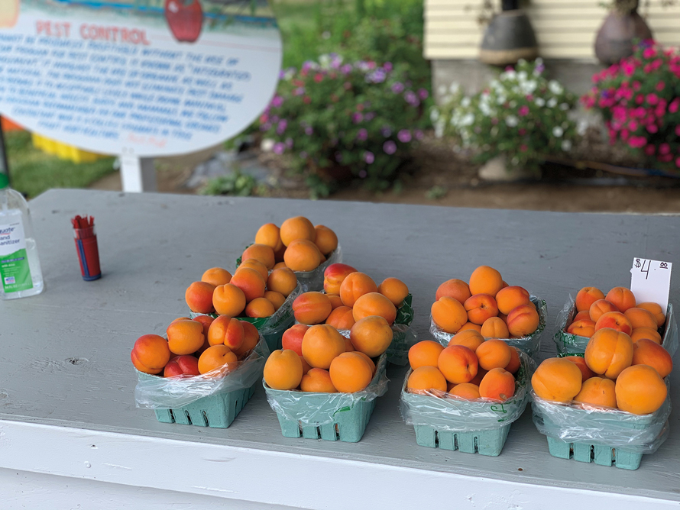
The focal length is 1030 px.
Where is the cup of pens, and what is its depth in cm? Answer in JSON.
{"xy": [87, 247], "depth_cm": 145.3}
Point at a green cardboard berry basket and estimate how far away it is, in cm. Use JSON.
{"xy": [465, 418], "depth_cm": 98.3}
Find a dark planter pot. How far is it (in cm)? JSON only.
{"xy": [620, 37], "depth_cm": 341.6}
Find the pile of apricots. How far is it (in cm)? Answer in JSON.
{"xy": [195, 347], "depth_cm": 106.7}
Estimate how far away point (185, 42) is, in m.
2.241
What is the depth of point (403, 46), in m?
4.437
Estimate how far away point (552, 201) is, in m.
3.239
